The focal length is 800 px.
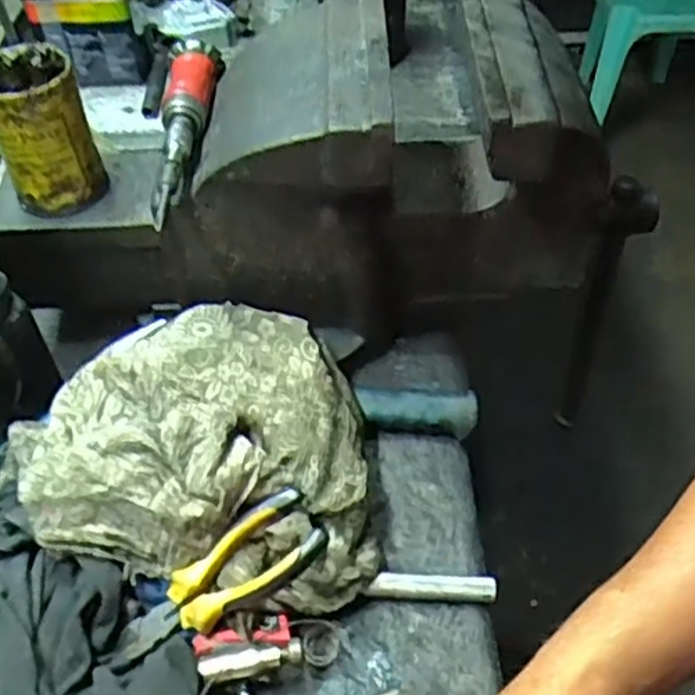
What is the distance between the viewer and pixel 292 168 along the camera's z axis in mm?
570

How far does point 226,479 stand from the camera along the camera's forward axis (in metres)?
0.54

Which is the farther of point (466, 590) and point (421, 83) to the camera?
point (421, 83)

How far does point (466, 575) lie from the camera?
61.2 centimetres

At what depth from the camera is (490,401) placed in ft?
5.05

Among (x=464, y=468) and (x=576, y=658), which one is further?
(x=464, y=468)

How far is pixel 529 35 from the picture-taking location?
0.62m

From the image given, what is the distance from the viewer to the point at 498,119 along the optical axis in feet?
1.80

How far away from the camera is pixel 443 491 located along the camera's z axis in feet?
2.18

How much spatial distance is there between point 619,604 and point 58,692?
0.35 m

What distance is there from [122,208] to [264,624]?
0.36 meters

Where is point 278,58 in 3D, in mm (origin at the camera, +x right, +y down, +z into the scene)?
(-55, -228, 626)

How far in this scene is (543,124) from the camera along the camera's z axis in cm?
53.9

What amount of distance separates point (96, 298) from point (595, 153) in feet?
1.48

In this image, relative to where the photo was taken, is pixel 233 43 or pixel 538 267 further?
pixel 233 43

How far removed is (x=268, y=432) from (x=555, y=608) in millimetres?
1148

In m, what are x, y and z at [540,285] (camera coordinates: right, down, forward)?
(0.175, -0.057, 0.724)

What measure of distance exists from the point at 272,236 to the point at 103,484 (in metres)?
0.23

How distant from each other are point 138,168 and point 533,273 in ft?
1.17

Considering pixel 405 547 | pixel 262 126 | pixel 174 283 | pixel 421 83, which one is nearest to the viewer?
pixel 262 126

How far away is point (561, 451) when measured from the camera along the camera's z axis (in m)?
1.60

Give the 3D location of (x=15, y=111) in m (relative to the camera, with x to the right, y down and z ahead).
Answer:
(-0.245, -0.174, 0.593)

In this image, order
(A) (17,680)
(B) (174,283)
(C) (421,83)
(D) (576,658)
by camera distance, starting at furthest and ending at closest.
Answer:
(C) (421,83)
(B) (174,283)
(A) (17,680)
(D) (576,658)
